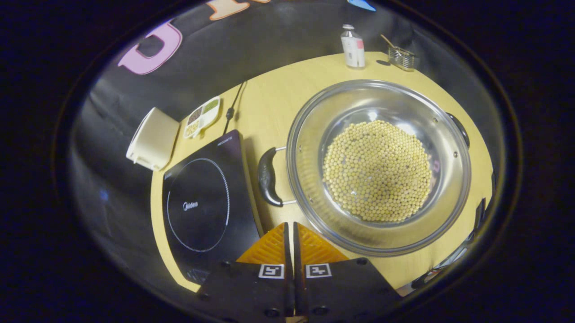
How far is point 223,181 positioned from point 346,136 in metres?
0.225

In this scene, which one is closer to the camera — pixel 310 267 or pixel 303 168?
pixel 310 267

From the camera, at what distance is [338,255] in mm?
79

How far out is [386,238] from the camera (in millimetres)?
138

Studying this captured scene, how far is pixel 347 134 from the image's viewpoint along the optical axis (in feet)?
0.771

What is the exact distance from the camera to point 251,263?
7.3 centimetres

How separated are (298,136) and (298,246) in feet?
0.492

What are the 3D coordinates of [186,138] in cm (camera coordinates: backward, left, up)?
(-38.8, 33.6, 10.2)

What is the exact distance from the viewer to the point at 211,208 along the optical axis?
202 mm

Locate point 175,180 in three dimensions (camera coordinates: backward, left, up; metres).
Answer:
(-0.253, 0.252, -0.039)

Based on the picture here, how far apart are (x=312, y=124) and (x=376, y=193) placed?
0.510 feet

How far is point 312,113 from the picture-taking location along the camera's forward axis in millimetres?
197

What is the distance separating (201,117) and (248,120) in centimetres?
20.8

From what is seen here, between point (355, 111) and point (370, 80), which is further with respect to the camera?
point (355, 111)

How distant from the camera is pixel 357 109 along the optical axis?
222 millimetres

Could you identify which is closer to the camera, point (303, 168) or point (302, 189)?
point (302, 189)

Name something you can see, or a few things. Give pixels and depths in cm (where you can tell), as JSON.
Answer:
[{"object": "wire holder", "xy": [401, 57]}, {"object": "steel pot", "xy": [310, 148], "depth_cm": 21.5}, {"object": "small bottle", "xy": [353, 47]}, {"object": "black induction cooktop", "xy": [202, 202], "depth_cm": 21.1}, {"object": "wooden table", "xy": [278, 98], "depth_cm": 33.8}]

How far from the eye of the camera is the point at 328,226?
5.40 inches
